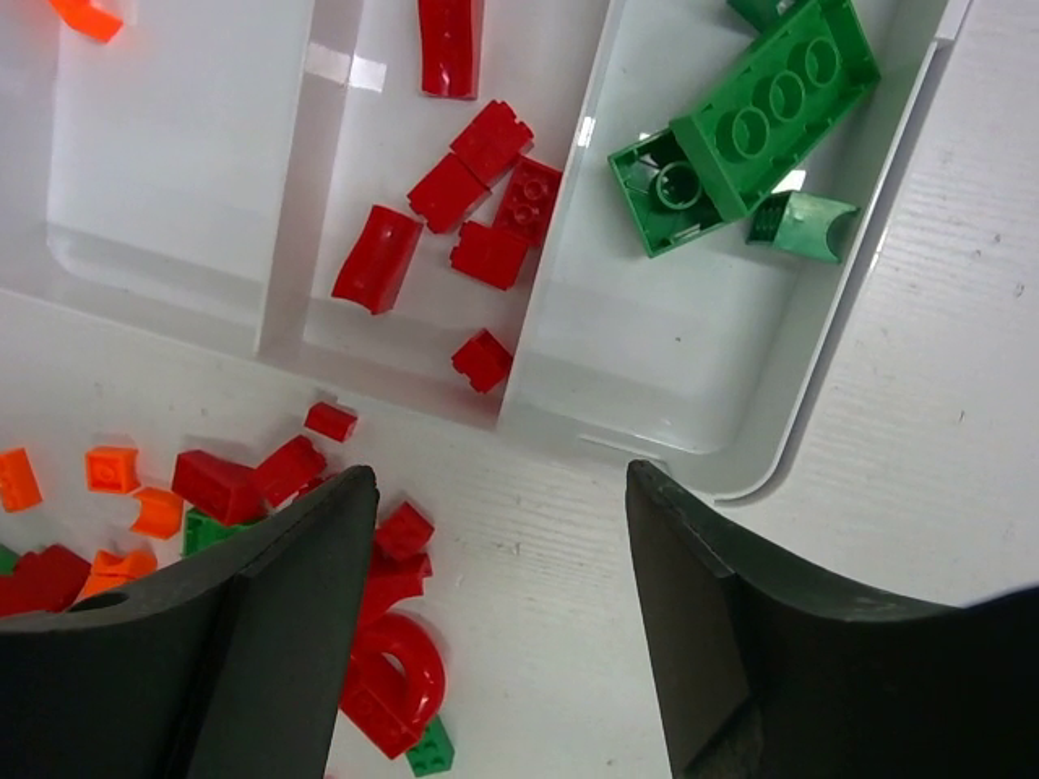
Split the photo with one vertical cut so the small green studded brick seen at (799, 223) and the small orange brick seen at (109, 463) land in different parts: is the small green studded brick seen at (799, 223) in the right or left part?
right
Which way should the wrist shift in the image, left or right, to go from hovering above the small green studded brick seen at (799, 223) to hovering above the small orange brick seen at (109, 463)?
left
